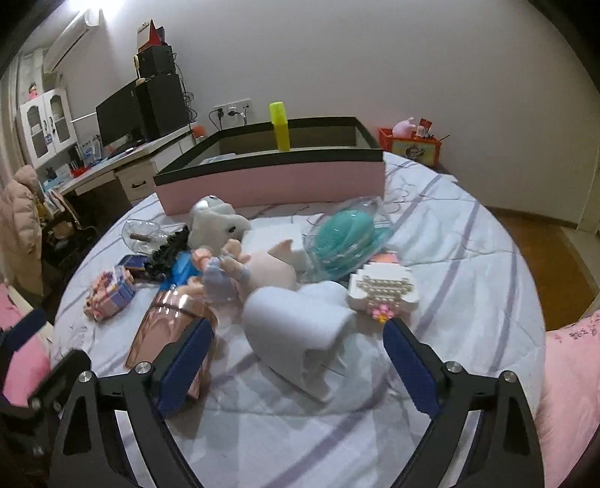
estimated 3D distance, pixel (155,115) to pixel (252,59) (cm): 61
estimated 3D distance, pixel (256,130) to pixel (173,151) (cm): 88
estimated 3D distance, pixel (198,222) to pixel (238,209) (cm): 9
